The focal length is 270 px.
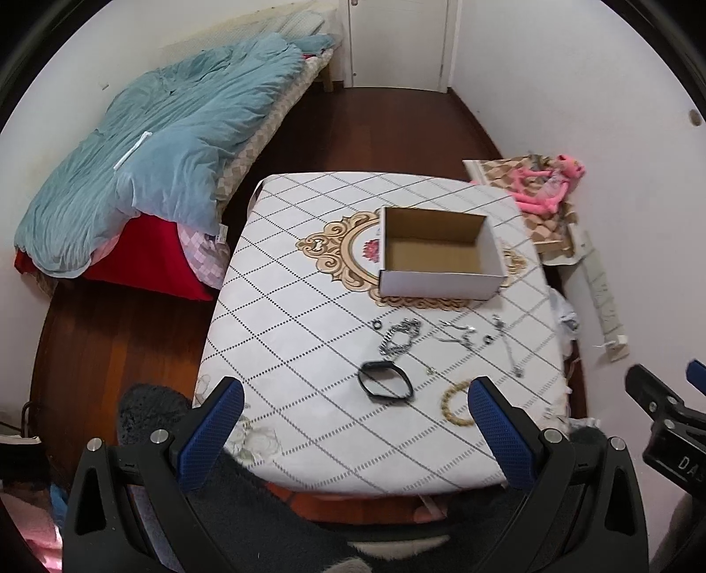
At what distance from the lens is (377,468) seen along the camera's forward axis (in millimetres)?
292

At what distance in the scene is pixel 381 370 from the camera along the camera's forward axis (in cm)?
35.4

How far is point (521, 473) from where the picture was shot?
60mm

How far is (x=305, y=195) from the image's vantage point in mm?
521

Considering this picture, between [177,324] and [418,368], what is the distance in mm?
927

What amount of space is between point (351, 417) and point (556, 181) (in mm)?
979

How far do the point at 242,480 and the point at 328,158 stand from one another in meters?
1.430

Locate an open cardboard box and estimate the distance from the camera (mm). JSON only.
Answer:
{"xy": [437, 256], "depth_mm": 436}

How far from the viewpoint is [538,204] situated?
0.788 metres

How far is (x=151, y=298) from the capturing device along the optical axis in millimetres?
928

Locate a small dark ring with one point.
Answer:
(377, 325)

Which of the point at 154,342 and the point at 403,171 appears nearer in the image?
the point at 154,342

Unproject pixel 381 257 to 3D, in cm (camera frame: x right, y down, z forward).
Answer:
(3.5, -5.5, 35.2)

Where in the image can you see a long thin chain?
(518, 372)

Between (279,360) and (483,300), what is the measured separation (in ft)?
1.059

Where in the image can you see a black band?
(385, 382)

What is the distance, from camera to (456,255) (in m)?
0.435

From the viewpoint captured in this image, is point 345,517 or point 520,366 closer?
point 520,366

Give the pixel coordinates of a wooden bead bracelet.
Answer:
(456, 403)

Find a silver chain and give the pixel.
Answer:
[399,337]

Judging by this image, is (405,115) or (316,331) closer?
(316,331)

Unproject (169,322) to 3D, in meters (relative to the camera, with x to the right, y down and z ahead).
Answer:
(-0.725, 0.091, 0.880)

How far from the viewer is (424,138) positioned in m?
1.412
